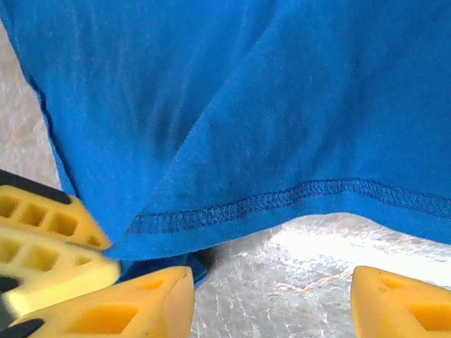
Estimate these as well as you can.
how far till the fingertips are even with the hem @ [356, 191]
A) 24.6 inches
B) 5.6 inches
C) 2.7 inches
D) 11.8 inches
C
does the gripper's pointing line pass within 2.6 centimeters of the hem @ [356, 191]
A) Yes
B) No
B
